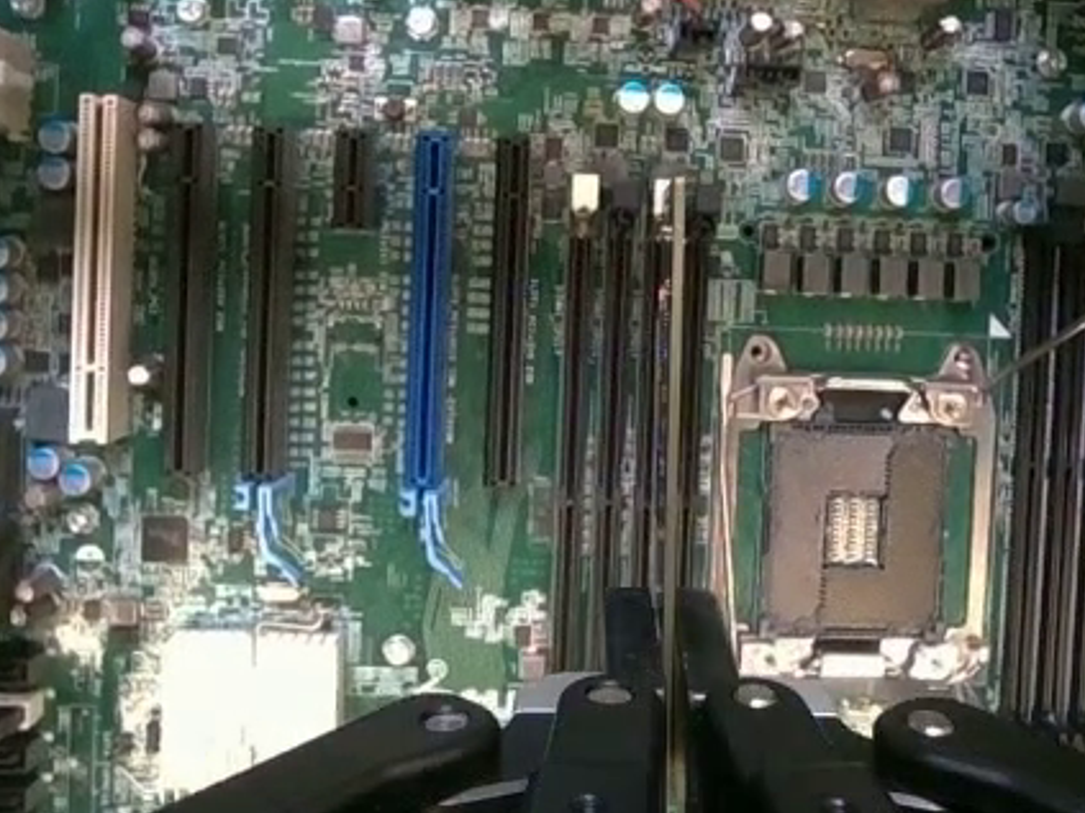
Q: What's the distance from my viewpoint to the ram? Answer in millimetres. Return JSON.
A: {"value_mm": 266}
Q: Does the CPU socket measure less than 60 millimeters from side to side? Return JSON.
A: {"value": false}
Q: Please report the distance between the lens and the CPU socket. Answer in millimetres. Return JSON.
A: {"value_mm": 272}
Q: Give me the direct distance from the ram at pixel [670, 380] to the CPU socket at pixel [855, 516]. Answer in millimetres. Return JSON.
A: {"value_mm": 63}
